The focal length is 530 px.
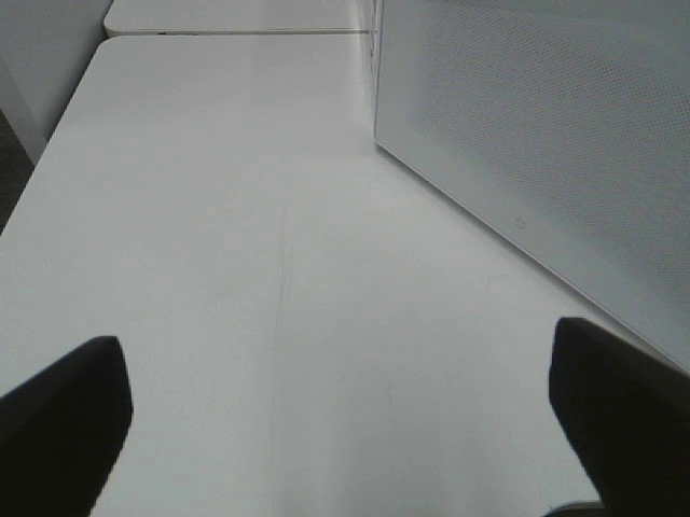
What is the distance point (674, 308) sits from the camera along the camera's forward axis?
37.1 cm

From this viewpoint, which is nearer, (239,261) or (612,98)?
(612,98)

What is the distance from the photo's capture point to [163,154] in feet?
1.873

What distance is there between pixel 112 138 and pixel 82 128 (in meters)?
0.044

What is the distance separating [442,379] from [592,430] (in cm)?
29.4

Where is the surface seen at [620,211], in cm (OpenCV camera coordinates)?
(18.9, -1.6, 36.6)

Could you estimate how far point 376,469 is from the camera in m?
0.348

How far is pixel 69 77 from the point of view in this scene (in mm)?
672

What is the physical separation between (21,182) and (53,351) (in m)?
0.274

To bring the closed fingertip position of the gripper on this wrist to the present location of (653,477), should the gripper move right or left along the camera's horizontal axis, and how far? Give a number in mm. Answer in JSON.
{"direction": "right", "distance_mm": 51}

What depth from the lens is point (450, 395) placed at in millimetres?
383

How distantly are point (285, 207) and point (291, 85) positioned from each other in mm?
210

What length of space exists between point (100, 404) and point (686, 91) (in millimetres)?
323

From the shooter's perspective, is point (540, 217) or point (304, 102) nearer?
point (540, 217)

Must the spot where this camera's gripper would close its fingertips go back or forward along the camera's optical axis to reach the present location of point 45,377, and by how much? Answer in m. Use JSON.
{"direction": "back", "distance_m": 0.024}

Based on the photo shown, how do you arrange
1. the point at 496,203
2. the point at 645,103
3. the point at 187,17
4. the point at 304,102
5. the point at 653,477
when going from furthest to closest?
the point at 187,17, the point at 304,102, the point at 496,203, the point at 645,103, the point at 653,477

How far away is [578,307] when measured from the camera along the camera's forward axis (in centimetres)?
43.1

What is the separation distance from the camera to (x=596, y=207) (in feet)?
1.244

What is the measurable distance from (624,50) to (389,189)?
0.253 meters

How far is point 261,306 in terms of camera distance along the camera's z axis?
1.433 ft

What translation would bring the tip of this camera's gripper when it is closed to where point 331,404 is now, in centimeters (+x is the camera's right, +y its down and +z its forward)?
(-0.8, 8.9, 25.8)

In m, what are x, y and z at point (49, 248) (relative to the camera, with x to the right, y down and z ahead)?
(-0.265, 0.012, 0.484)

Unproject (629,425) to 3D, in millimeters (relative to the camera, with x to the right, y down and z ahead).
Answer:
(50, 33, 94)

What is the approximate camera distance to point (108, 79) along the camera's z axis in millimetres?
673

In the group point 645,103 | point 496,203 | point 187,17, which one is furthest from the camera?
point 187,17

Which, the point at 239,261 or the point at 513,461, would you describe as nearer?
the point at 513,461

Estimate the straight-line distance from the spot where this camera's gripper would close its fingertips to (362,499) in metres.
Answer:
0.254
